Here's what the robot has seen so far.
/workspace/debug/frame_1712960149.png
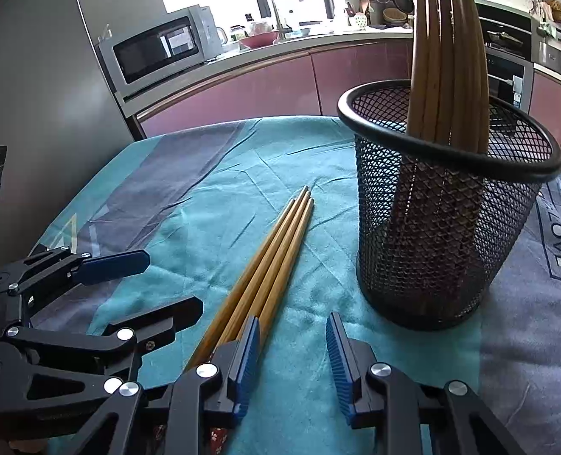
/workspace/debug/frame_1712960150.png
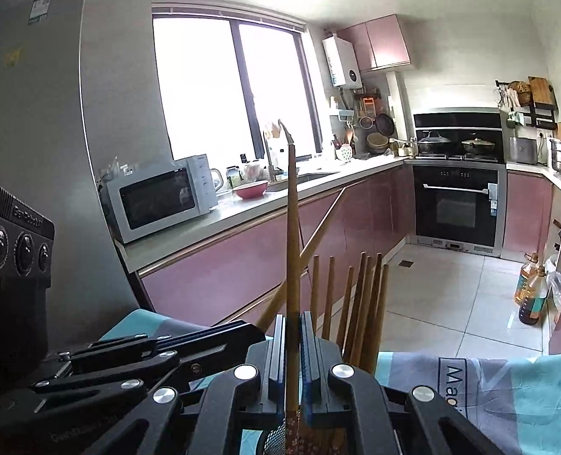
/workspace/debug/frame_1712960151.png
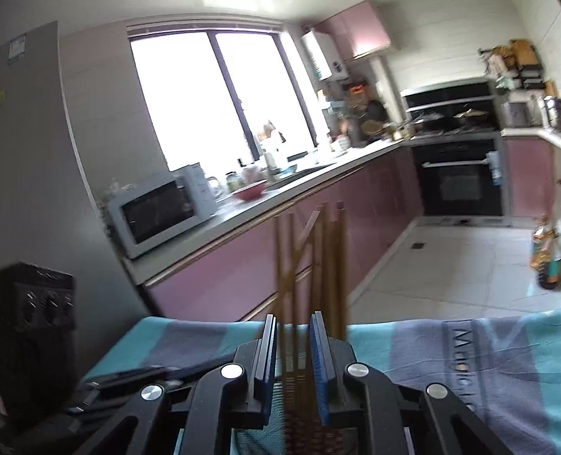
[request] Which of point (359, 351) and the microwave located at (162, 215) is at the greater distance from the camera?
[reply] The microwave located at (162, 215) is the more distant one.
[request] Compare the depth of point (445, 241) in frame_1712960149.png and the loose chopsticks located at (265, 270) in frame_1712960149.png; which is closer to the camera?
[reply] That's point (445, 241) in frame_1712960149.png.
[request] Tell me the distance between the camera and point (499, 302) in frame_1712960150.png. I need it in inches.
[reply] Roughly 44.6 inches from the viewpoint.
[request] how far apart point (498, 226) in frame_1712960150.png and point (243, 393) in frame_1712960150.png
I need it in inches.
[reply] About 87.8 inches, straight-line.
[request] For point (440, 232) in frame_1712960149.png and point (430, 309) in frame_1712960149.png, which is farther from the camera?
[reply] Point (430, 309) in frame_1712960149.png is more distant.
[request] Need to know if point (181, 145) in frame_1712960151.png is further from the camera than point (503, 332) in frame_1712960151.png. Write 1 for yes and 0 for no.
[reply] 1
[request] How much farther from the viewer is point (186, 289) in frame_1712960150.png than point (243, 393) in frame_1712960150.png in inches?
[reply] 29.8 inches.
